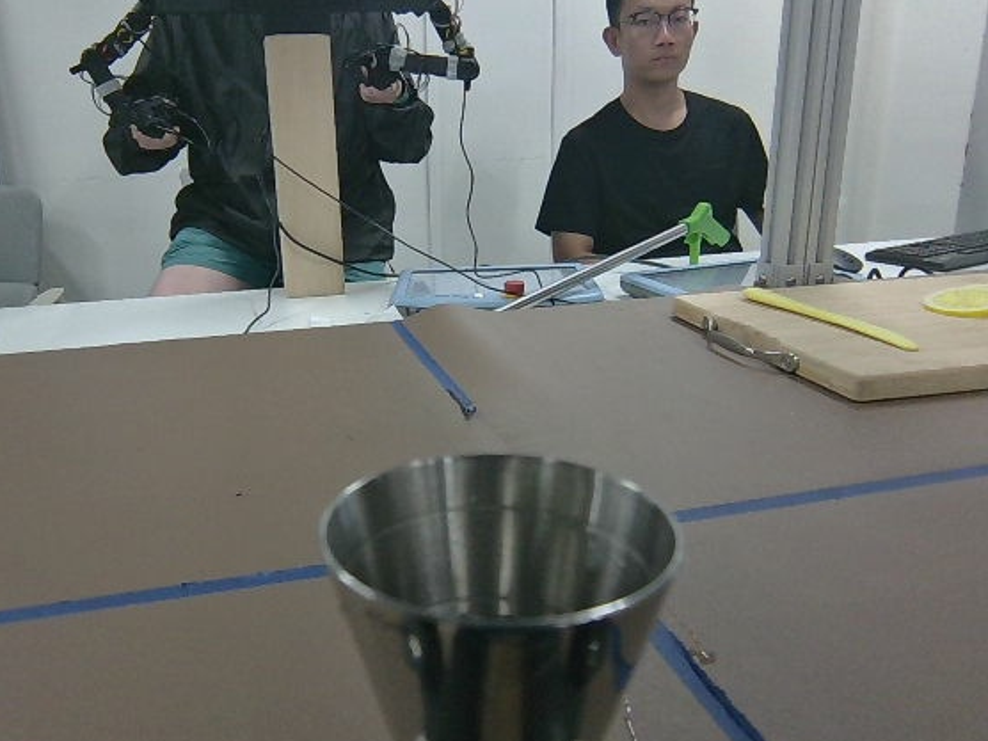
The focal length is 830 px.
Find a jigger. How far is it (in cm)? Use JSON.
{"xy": [505, 665], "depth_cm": 14.6}
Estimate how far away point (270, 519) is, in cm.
39.0
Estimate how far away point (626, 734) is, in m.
0.252
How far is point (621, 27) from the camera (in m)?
1.772
